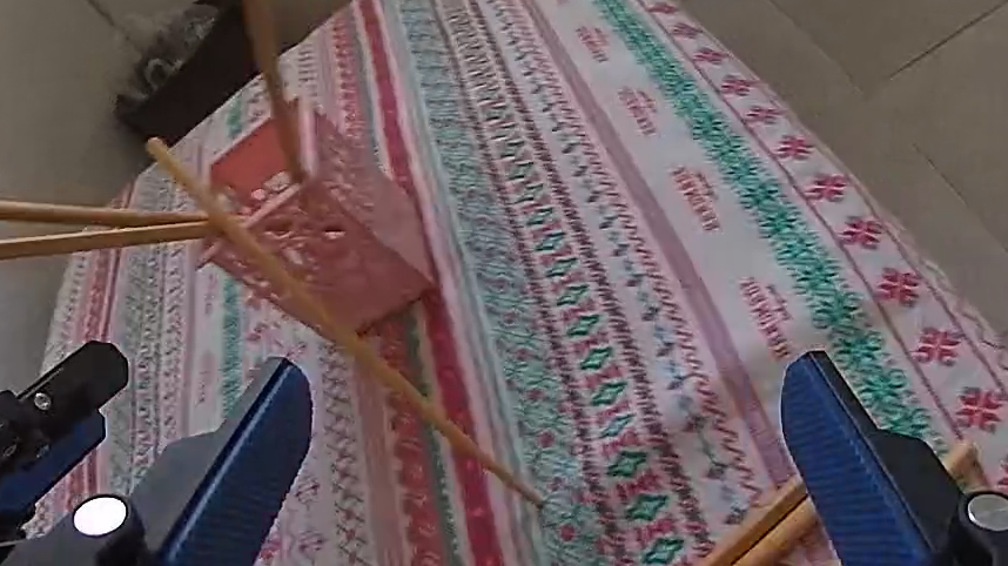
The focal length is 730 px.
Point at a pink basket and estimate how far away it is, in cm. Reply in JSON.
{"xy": [349, 233], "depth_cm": 32.4}
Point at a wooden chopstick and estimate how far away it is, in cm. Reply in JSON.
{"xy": [786, 498], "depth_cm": 21.0}
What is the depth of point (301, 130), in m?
0.317
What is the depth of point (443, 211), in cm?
39.4
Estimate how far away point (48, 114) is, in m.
0.834
